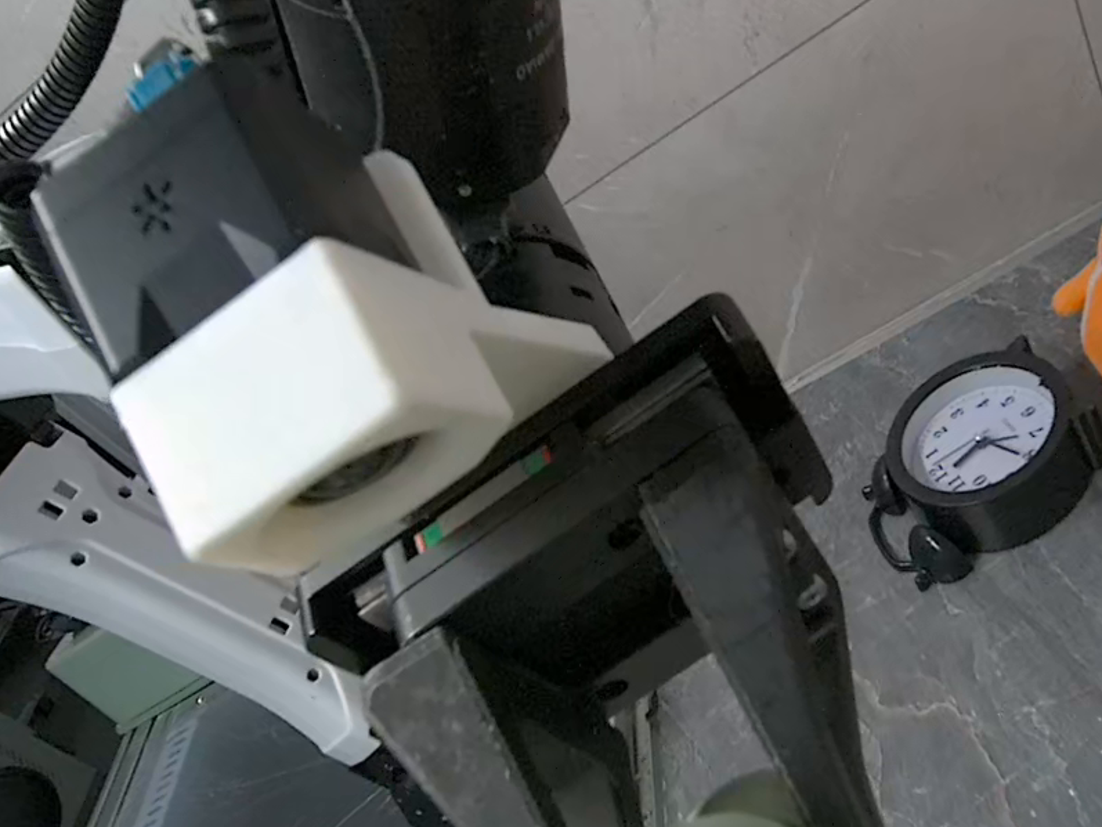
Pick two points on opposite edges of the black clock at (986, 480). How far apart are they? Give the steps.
Real span ≈ 10.7 cm
Edges: (913, 393), (1034, 537)
Apparent span = √((1034 − 913)² + (537 − 393)²) = 188 px
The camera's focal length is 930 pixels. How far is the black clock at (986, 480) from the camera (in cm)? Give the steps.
Distance = focal length × real span / apparent span = 930 × 10.7 / 188 = 52.9 cm
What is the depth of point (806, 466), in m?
0.19
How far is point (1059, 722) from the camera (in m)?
0.43
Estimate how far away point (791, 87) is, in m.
0.63
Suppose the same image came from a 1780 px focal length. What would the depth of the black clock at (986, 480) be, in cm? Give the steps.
Distance = focal length × real span / apparent span = 1780 × 10.7 / 188 = 101.3 cm
